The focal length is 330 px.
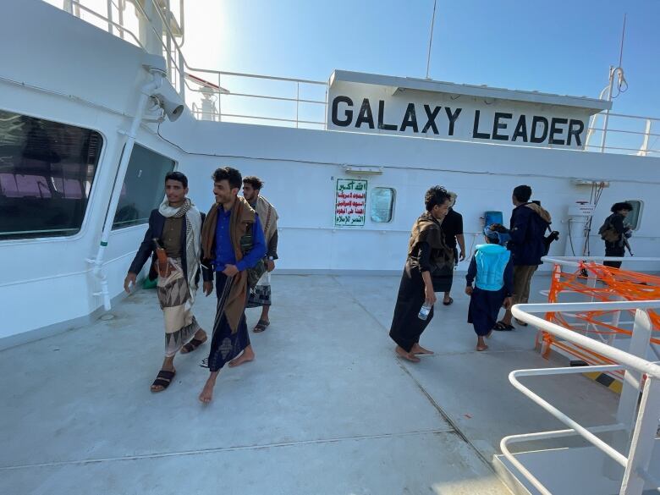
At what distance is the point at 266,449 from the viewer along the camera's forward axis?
219cm

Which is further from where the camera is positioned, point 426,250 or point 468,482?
point 426,250

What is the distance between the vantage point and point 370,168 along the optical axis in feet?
22.3

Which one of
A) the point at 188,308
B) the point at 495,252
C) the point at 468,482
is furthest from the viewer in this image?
the point at 495,252

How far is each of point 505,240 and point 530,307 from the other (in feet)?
7.80

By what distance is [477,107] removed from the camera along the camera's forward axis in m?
7.34

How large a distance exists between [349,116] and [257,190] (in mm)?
4146

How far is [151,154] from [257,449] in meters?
4.39

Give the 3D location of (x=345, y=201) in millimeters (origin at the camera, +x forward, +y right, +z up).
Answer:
(7020, 331, 967)

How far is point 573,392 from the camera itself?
3076mm

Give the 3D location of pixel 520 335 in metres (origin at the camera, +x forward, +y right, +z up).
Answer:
(4.38, 2.52, -1.16)

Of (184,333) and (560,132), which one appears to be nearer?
(184,333)

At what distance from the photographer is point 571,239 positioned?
26.1 feet

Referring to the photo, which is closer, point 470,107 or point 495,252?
point 495,252

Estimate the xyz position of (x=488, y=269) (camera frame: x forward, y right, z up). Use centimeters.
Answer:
(370, 177, -25)

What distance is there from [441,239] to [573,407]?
5.89 feet

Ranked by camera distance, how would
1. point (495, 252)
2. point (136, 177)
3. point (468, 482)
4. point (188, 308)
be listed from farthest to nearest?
point (136, 177)
point (495, 252)
point (188, 308)
point (468, 482)

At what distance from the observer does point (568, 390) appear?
3.10m

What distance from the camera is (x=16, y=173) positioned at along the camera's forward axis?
10.1 feet

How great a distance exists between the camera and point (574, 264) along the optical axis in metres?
3.61

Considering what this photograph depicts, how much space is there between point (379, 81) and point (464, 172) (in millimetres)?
2642

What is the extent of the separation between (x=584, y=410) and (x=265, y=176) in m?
5.91

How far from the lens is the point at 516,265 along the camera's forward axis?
443cm
